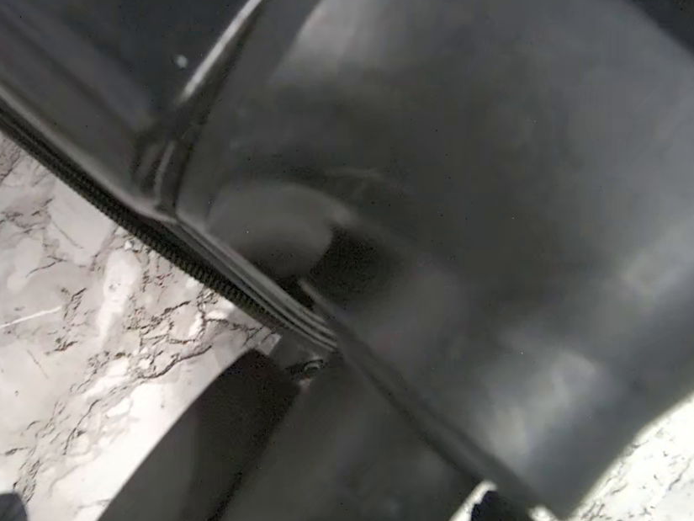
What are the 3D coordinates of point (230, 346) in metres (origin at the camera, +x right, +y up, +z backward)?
(-0.058, -0.039, -0.276)

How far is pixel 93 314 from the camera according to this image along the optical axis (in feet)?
0.872

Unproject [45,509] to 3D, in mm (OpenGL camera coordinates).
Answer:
(-147, -113, -265)

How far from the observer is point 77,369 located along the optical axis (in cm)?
26.5

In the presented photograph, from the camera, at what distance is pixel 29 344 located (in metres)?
0.262

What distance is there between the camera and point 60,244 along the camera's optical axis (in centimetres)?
26.3

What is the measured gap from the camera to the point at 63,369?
26.4 cm

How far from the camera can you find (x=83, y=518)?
0.268 meters

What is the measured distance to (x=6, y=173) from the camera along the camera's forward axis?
10.17 inches

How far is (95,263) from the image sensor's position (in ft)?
0.870

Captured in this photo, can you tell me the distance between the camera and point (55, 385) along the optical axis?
0.264 m

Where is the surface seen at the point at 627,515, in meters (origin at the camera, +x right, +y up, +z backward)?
(0.121, -0.106, -0.302)
